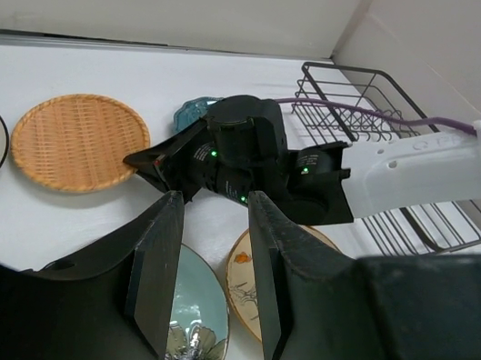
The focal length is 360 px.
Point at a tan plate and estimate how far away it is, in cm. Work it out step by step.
Location: (73, 141)
Endpoints: (11, 143), (149, 143)
Apparent size = 149 - 11 = 138 px
Real size: about 17.5 cm
Depth = focal length * real size / apparent size = 360 * 17.5 / 138 = 45.7 cm
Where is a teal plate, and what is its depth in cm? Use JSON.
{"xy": [198, 336], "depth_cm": 38.7}
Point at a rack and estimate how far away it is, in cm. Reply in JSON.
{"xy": [442, 227], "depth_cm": 68.7}
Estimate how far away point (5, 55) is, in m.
0.562
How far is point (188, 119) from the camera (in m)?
0.598
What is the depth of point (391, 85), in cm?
91.0
